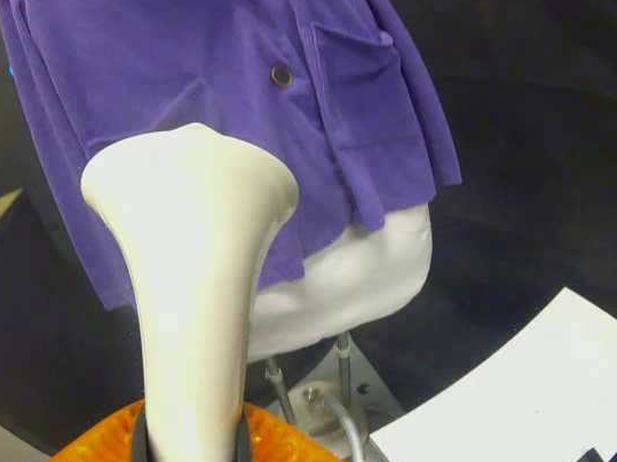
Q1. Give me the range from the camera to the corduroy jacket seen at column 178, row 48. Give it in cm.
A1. 28.0 cm

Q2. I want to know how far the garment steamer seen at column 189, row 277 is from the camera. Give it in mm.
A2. 117 mm

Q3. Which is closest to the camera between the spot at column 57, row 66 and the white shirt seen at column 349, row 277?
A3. the spot at column 57, row 66

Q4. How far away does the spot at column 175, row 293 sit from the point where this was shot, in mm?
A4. 115 mm

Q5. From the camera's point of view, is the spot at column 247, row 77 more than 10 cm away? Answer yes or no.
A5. yes

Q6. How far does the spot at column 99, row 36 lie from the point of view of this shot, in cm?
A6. 25.2 cm

